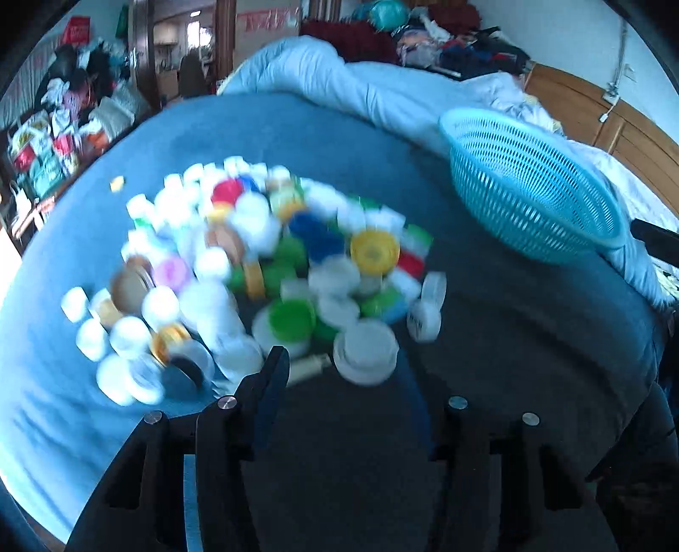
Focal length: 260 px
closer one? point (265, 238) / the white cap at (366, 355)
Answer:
The white cap at (366, 355) is the nearer one.
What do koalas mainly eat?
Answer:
Koalas mainly eat eucalyptus leaves.
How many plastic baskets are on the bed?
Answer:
One.
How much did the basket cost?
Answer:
Can't tell from the photo.
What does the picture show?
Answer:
A pile of colorful plastic caps lies on a dark blue bed beside a light blue basket and a pale duvet, with black gripper parts in the foreground and a cluttered room behind.
